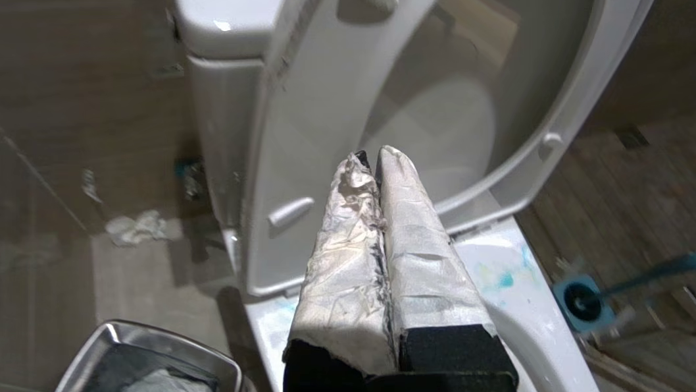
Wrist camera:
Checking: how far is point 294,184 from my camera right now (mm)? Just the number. 363
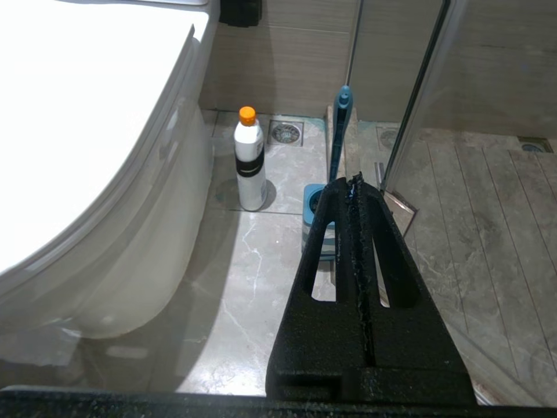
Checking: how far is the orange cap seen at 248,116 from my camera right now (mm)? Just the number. 686
